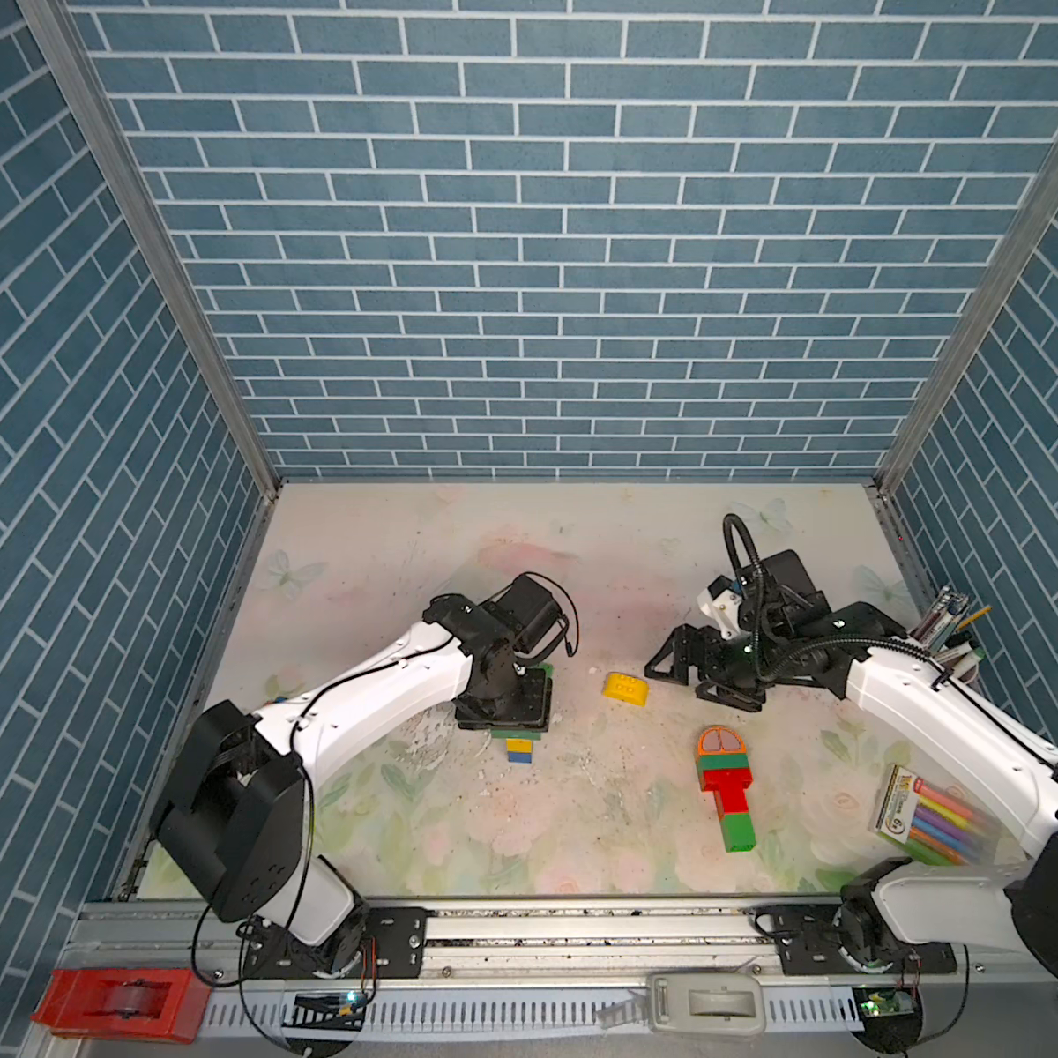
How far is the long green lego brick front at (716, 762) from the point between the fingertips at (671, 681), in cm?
15.8
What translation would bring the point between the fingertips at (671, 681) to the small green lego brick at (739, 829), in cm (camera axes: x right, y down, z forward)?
9.1, 19.3, 2.1
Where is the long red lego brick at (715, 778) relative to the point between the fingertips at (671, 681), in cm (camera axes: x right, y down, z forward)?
7.0, 14.3, 5.9
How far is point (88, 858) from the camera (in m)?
0.786
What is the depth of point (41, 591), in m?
0.715
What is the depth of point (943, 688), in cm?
51.9
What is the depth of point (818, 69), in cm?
75.7
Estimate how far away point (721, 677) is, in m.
0.717
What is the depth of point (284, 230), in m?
0.904
